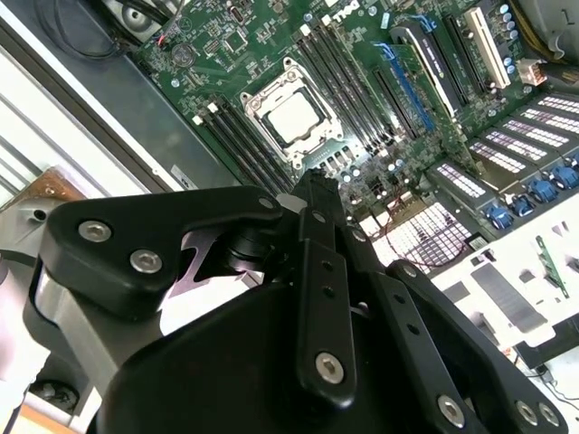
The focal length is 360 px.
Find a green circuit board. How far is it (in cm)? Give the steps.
Location: (228, 49)
Edges: (175, 106), (520, 106)
Apparent size = 520 − 175 = 345 px
Actual size ≈ 36.0 cm
Distance from the camera = focal length × actual size ÷ apparent size = 360 × 36.0 ÷ 345 = 37.6 cm
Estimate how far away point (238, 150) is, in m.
0.39
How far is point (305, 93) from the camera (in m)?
0.36
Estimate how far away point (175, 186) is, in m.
0.25
